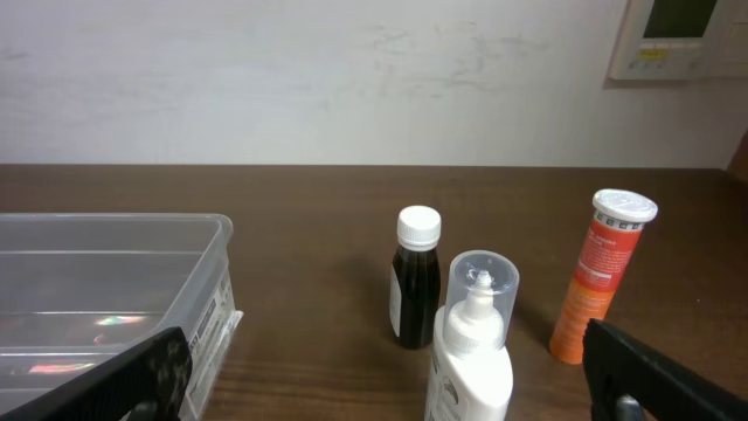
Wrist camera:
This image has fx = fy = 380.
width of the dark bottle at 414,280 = 1.4 inches
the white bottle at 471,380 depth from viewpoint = 6.7 inches
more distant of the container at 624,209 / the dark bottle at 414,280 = the dark bottle
